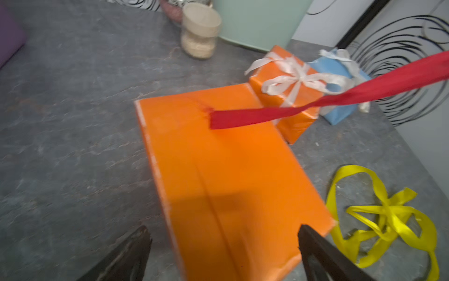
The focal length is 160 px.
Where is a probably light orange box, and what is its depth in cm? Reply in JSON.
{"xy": [239, 196], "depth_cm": 13.6}
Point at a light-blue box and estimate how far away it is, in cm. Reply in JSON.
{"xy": [325, 64], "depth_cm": 35.5}
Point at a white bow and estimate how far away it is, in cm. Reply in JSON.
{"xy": [342, 56], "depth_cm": 37.6}
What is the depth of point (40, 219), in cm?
17.4
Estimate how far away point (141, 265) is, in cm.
8.4
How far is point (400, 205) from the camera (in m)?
0.320
